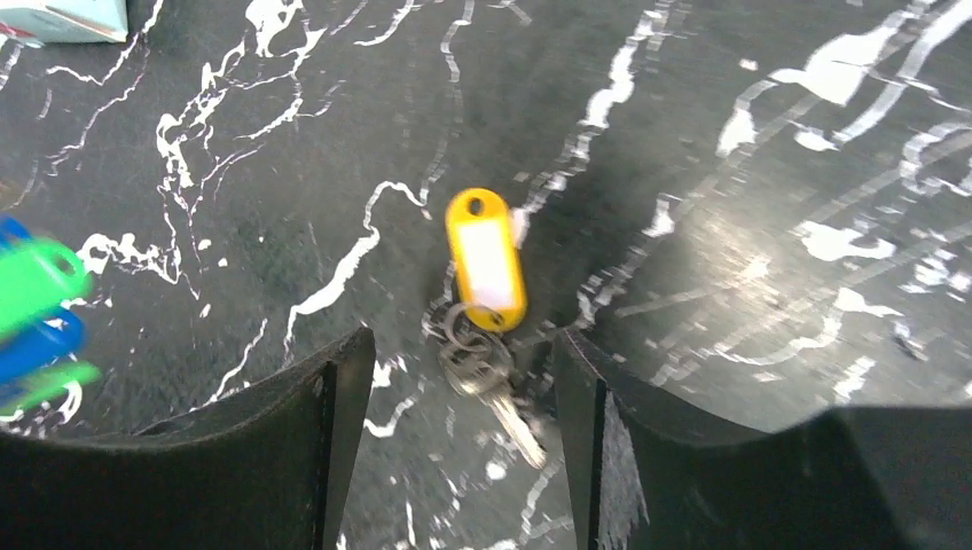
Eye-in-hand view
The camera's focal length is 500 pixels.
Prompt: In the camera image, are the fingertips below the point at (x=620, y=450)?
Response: No

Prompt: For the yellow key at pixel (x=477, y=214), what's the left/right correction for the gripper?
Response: Right by 0.2 inches

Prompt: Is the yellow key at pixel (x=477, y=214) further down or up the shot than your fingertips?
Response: Up

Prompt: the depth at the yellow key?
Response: 6.7 inches

